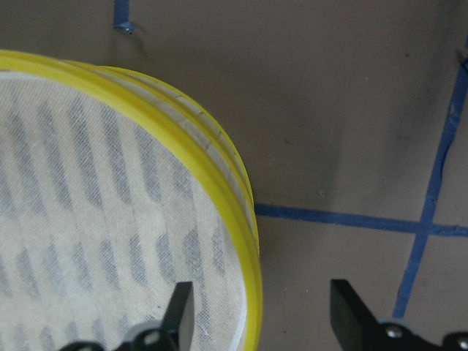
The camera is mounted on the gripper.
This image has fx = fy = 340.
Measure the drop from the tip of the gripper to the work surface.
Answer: 112 mm
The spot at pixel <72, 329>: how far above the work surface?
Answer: 88 mm
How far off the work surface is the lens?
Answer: 253 mm
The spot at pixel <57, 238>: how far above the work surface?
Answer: 88 mm
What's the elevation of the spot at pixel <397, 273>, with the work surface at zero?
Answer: 0 mm
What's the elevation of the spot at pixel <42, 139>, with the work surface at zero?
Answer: 91 mm
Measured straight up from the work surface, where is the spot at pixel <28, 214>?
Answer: 88 mm
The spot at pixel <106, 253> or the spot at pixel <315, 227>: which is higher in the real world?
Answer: the spot at pixel <106, 253>
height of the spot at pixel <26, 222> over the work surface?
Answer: 88 mm
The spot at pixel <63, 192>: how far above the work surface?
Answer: 89 mm
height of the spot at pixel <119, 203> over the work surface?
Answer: 88 mm
